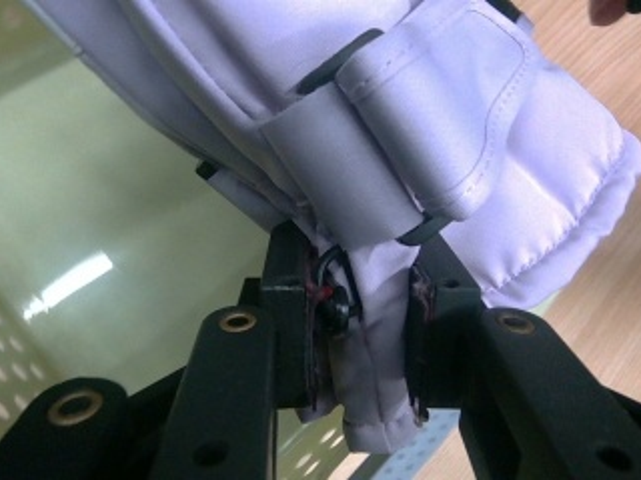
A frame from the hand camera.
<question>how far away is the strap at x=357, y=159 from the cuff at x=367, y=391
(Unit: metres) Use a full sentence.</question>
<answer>The straight-line distance between the cuff at x=367, y=391 and the strap at x=357, y=159 is 0.048 m.</answer>
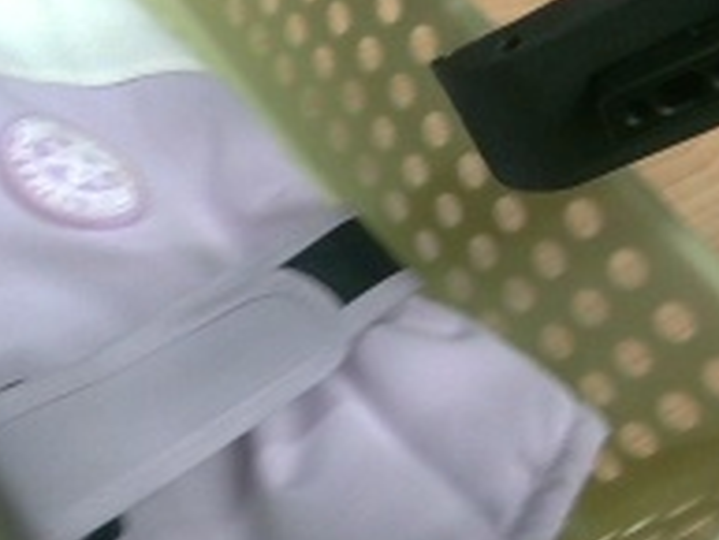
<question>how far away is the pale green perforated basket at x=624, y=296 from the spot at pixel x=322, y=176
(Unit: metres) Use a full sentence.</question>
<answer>The straight-line distance between the spot at pixel x=322, y=176 and the pale green perforated basket at x=624, y=296 is 0.108 m.</answer>
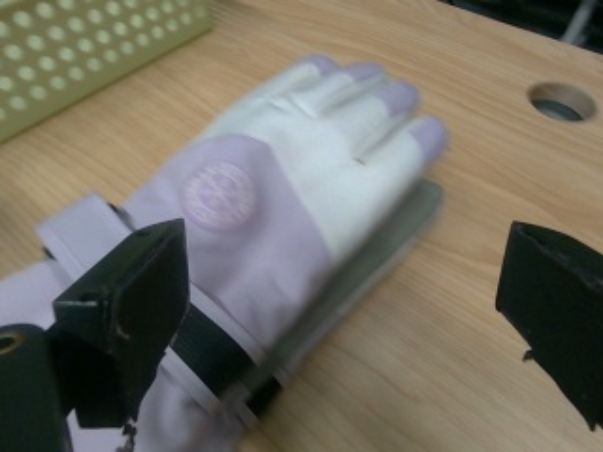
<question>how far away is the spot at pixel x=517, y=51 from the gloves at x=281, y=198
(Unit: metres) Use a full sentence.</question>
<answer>The straight-line distance between the gloves at x=281, y=198 and the spot at pixel x=517, y=51 is 0.301 m.</answer>
